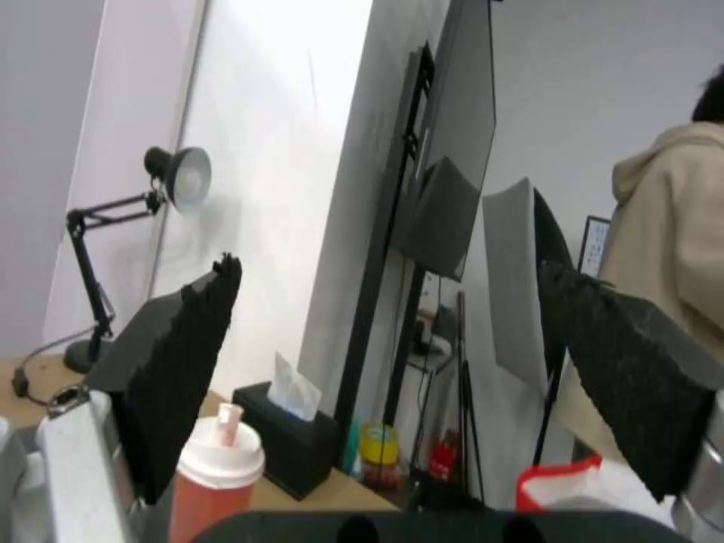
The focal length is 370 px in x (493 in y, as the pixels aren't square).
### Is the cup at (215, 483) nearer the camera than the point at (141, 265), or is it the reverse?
The cup at (215, 483).

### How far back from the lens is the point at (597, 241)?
210.0 cm.

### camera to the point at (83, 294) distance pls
115.1 cm.

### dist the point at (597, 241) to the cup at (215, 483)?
232.3 cm.

